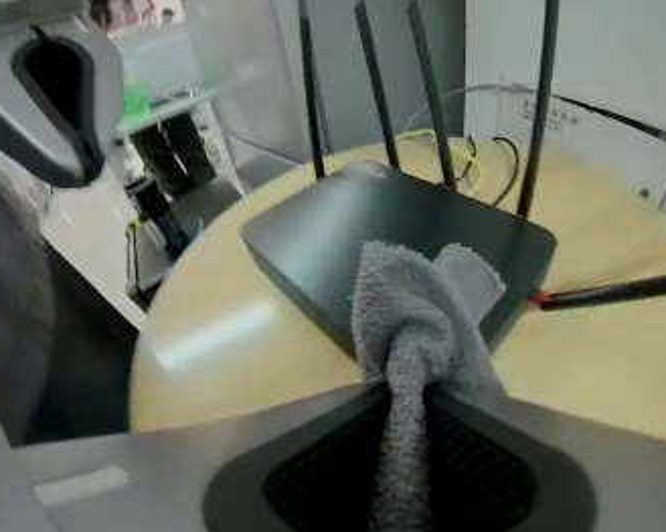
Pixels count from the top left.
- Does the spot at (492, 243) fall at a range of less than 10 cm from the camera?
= No.
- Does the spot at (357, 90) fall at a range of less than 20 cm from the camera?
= No.
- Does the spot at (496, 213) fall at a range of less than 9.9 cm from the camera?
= No.
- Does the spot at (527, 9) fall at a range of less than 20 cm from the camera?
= No.
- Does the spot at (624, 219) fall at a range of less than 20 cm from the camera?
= No.
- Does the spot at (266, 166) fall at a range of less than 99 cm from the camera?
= Yes.
